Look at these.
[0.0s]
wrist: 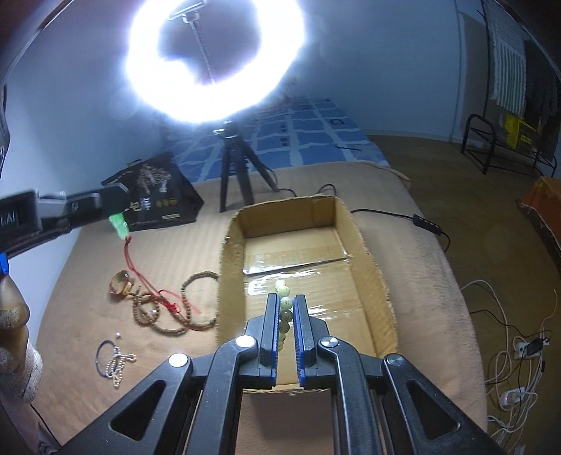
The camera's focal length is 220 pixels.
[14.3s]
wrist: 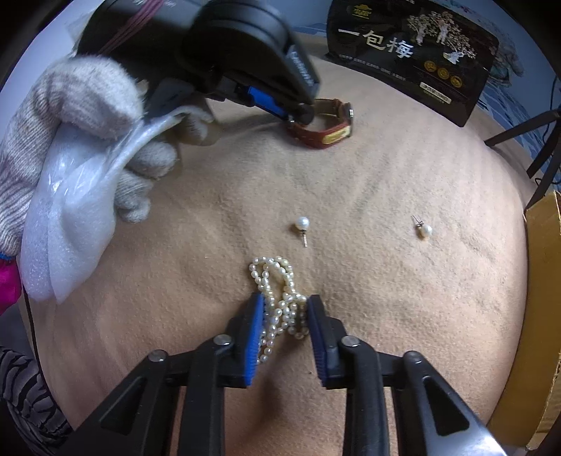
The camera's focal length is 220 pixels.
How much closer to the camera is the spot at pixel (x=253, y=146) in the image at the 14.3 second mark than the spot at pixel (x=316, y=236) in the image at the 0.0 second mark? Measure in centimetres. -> 18.5 cm
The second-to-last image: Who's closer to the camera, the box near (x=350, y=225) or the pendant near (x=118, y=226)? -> the pendant
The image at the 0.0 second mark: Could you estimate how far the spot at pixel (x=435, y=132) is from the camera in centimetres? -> 133.6 cm
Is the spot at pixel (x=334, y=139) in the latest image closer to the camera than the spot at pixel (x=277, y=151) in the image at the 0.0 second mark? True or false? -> true
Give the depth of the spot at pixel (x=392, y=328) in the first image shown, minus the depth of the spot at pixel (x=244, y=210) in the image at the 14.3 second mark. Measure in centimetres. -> 3.6 cm
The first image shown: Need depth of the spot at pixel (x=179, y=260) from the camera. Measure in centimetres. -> 36.8 cm
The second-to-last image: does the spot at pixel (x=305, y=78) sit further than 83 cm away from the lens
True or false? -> true
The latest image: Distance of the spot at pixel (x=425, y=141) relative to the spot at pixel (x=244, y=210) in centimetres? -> 19.2 cm
